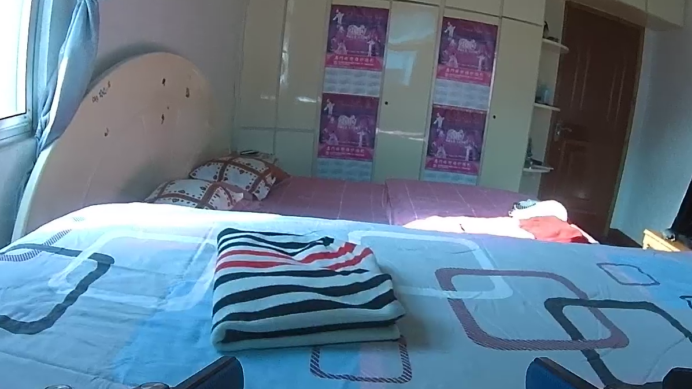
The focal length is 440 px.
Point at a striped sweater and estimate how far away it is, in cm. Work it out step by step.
Location: (281, 289)
Edge pixels: (213, 288), (394, 294)
Size in pixels = sqrt((394 - 213)**2 + (294 - 288)**2) = 181 px
Real size ~ 22.6 cm
Depth = focal length * real size / size in pixels = 440 * 22.6 / 181 = 54.9 cm
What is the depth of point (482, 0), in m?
2.576
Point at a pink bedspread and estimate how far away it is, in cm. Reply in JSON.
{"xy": [413, 200], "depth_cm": 212.2}
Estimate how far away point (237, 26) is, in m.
2.455
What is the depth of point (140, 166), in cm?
151.6
